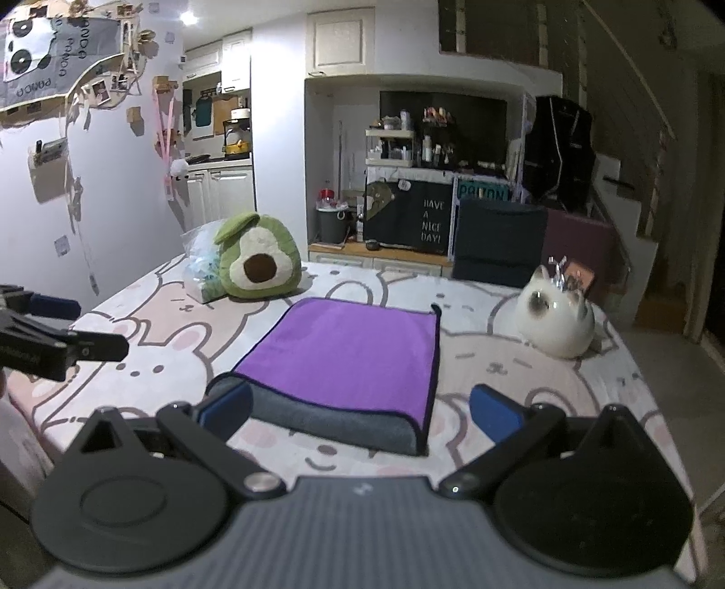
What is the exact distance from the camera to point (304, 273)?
2.666 ft

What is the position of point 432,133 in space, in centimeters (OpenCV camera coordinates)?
(47.6, -117.8, 203.8)

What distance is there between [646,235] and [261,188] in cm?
285.0

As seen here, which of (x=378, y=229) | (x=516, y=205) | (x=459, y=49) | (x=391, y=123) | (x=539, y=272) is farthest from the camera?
(x=378, y=229)

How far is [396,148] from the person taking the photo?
83.36 inches

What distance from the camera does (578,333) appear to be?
0.489 meters

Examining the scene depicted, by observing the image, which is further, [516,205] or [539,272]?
[516,205]

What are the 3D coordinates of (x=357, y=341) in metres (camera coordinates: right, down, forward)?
(-0.009, 0.056, 0.561)

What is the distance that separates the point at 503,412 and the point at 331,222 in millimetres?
2421

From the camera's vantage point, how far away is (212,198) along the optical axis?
2.520m

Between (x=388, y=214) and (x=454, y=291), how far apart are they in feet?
5.528

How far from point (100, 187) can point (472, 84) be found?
2.109 metres

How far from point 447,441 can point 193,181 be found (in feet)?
9.478

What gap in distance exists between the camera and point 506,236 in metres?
1.267

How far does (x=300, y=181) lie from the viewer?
2.252 meters

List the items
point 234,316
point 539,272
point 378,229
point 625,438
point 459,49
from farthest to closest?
1. point 378,229
2. point 459,49
3. point 234,316
4. point 539,272
5. point 625,438

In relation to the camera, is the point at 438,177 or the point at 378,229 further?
the point at 378,229

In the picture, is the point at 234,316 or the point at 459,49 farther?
the point at 459,49

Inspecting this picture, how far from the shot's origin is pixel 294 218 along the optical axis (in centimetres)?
240.4

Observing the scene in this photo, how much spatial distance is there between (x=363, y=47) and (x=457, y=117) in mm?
865

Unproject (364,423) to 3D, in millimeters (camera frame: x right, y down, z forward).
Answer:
(2, 140, 392)

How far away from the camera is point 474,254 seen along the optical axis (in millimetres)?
1335

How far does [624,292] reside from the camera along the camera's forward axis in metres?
1.926
